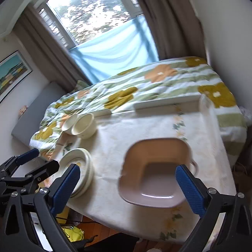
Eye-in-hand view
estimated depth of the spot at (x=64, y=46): 1.217 metres
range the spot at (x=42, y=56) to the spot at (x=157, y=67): 1.633 metres
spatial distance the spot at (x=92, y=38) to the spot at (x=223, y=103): 1.606 metres
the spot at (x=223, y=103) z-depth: 0.455 metres
